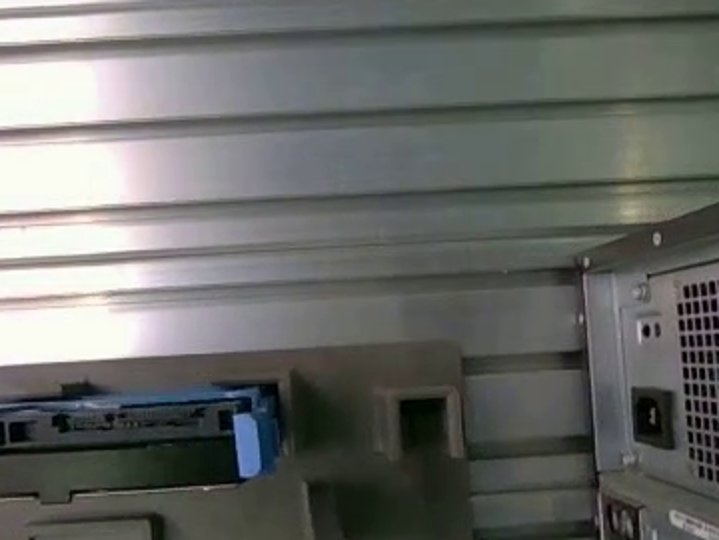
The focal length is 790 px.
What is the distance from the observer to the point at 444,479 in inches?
14.12

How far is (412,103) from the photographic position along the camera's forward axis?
382mm

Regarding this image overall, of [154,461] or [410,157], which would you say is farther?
[410,157]

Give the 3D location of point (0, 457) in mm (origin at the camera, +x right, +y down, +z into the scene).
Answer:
(-96, 50, 202)

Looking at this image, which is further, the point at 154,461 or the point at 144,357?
the point at 144,357

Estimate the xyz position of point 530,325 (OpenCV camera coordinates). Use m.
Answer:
(0.080, 0.026, 0.375)

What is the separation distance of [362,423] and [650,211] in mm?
170

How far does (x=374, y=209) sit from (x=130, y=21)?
145mm

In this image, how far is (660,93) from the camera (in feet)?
1.286

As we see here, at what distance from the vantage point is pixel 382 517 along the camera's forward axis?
0.354m

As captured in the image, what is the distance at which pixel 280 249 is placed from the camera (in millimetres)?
370

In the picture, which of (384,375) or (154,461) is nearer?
(154,461)

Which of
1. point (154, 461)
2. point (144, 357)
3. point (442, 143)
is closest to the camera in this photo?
point (154, 461)

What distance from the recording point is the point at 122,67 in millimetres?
373

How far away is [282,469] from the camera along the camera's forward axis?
0.353m

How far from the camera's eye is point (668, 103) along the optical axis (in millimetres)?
392

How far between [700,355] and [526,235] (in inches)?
4.20

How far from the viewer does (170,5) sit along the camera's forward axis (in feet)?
1.241

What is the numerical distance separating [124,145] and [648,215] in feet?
0.818

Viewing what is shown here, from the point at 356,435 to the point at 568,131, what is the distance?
0.574 feet

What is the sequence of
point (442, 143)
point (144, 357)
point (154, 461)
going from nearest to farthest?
point (154, 461)
point (144, 357)
point (442, 143)

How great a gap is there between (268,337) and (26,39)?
181 millimetres

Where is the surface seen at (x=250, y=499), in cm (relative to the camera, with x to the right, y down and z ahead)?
(-4.9, 10.3, 34.9)
